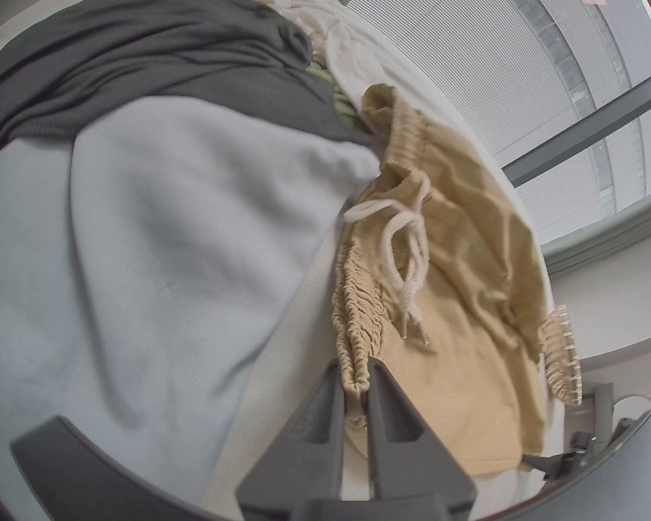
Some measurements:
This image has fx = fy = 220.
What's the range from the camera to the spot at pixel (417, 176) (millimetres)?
133
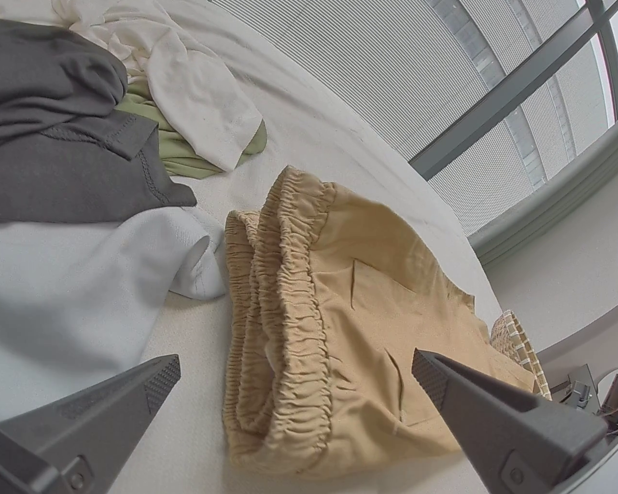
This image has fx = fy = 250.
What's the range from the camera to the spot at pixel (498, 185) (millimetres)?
1354
